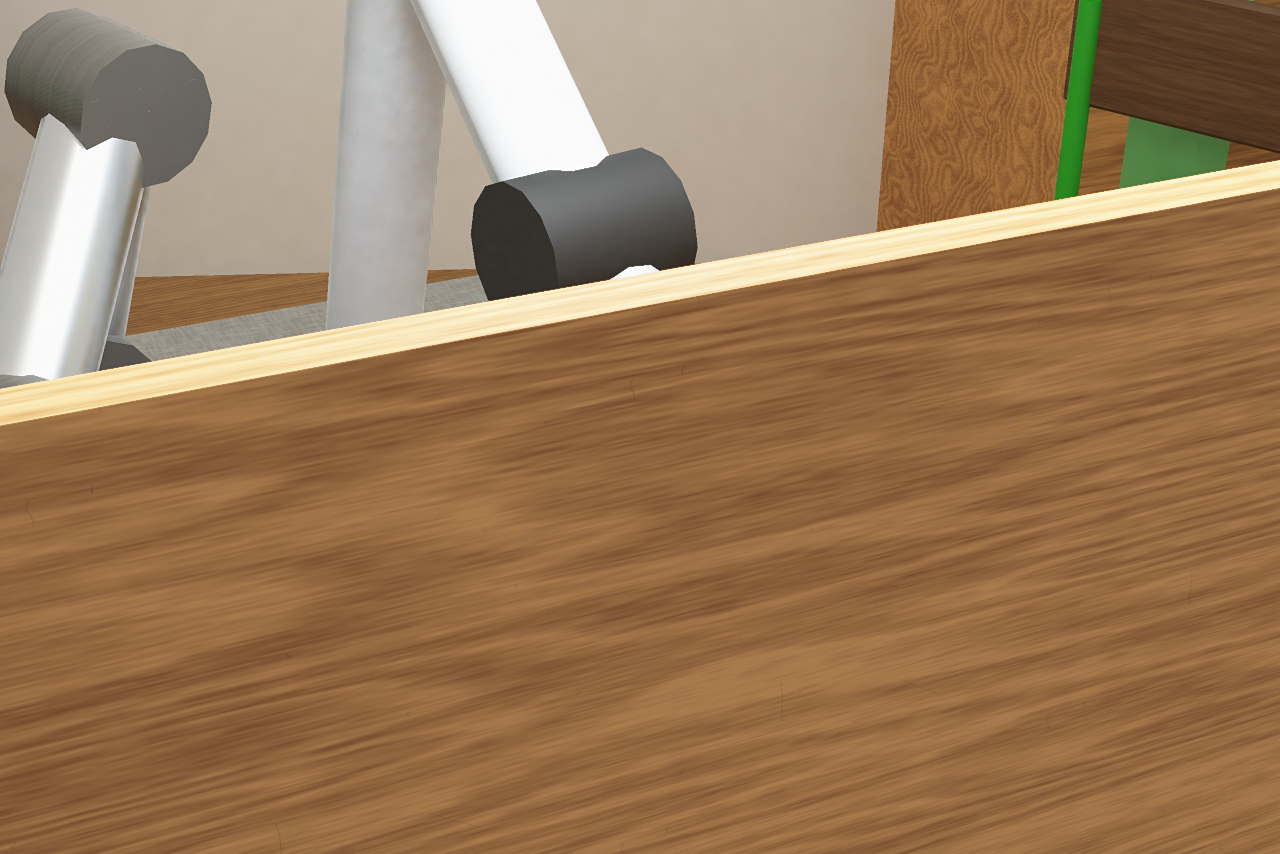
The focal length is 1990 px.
- Please determine how far apart point (458, 68) and point (102, 292) are. Report lengths in centimetres. A rough figure will do. Number only.
= 27
- Does point (112, 257) fall at a range of less than 60 cm from the camera?
= No
- Looking at this photo, what's the depth of point (713, 169)? Report lengths in centimetres. A rough figure will do. Number only.
= 357
- depth from camera for point (201, 561)
Report lengths in centimetres. A rough figure will do. Number only.
= 53
- What's the camera's distance to point (458, 68)? Report lengths in centimetres. A rough figure will do. Number only.
= 105
- From the camera, how far is point (1202, 598)? Report lengths in centimetres. A rough figure will do. Number only.
= 73
- How far into the scene is point (102, 292), counting from the camera? Report lengths in centimetres. A rough figure will do. Number only.
= 118
- How far is point (713, 169) to point (178, 151)? Report lengths in centimetres. A rough figure will do. Number only.
= 240
